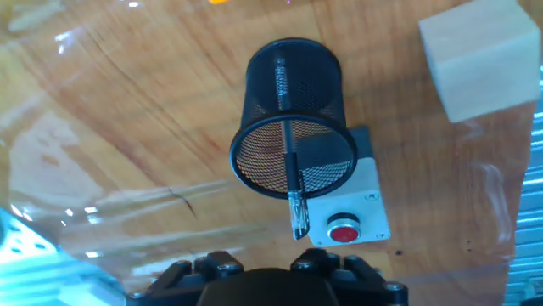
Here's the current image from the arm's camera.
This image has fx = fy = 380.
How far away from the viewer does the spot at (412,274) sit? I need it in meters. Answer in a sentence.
The spot at (412,274) lies at roughly 0.530m from the camera.
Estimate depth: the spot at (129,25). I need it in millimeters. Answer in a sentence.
The spot at (129,25) appears at a camera distance of 320mm.
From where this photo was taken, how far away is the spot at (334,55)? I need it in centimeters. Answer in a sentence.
The range from the camera to the spot at (334,55) is 33.6cm.
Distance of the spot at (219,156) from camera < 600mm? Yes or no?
yes
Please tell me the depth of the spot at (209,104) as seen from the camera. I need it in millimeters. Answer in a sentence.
The depth of the spot at (209,104) is 367mm.
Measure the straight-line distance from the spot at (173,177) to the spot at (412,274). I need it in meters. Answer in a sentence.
The direct distance between the spot at (173,177) and the spot at (412,274) works out to 0.350m.
